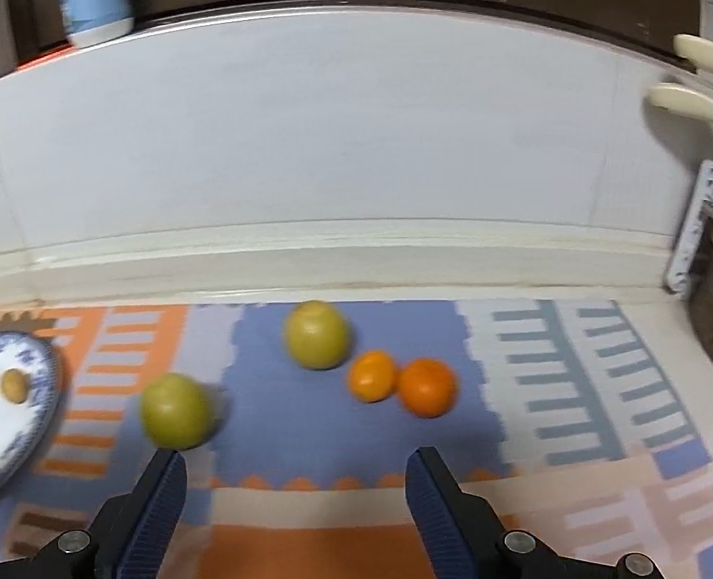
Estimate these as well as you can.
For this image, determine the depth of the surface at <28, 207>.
34.8 cm.
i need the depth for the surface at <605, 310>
38.5 cm.
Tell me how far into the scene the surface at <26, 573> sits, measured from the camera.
5.1 cm.
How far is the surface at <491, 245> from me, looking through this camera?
40.3 cm.
